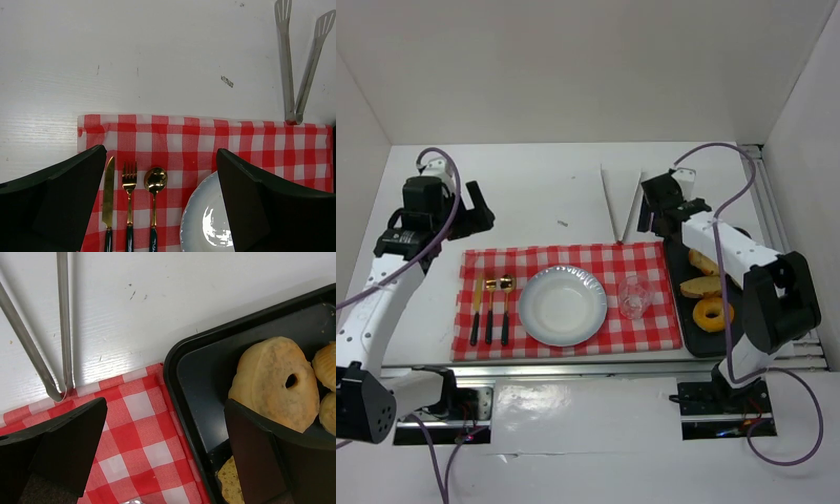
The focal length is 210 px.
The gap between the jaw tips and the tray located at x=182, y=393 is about 9.5 centimetres.
